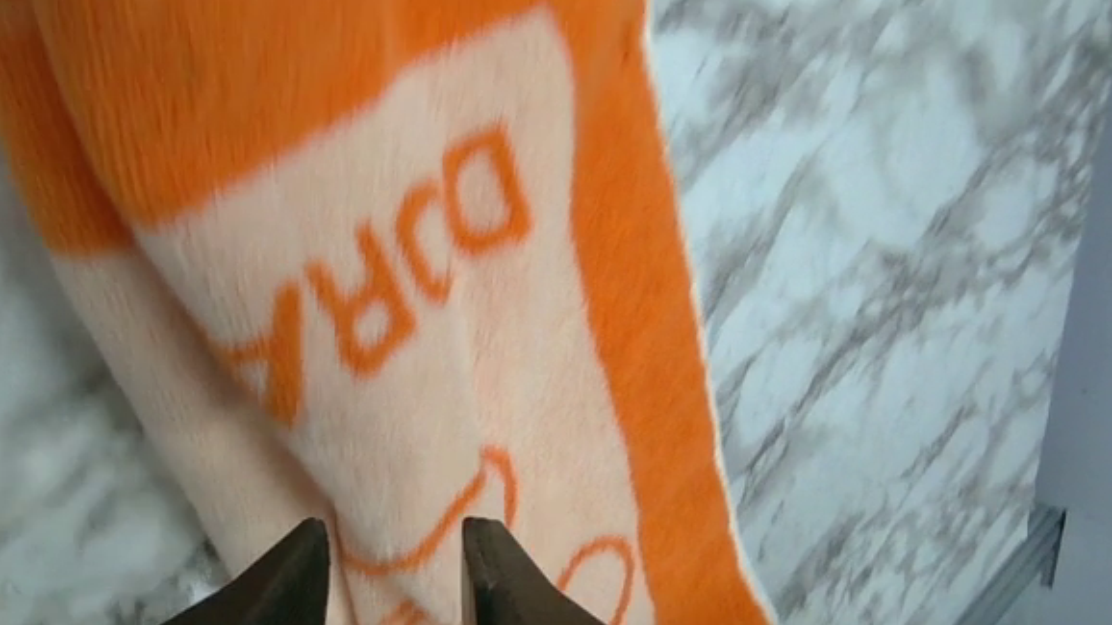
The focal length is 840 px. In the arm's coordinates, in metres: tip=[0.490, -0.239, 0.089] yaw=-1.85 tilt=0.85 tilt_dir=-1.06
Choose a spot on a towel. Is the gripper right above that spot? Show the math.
Towel: pixel (333, 143)
Where the gripper would land: (268, 467)
Offset right in the image ≈ 0.012 m
Offset up in the image ≈ 0.067 m
Image right, in the arm's axes = (cos(yaw), sin(yaw)) = (cos(-1.85), sin(-1.85)) = (-0.276, -0.961)
Image up, in the arm's axes = (-sin(yaw), cos(yaw)) = (0.961, -0.276)
Move = offset right * image right + offset up * image up = 0.012 * (-0.276, -0.961) + 0.067 * (0.961, -0.276) = (0.061, -0.030) m
Target = tip + move = (0.490, -0.239) + (0.061, -0.030) = (0.551, -0.269) m
Distance to move = sqrt(0.061^2 + (-0.030)^2) = 0.068 m
Lined up (within 0.02 m)? 0.068 >= 0.02, so no
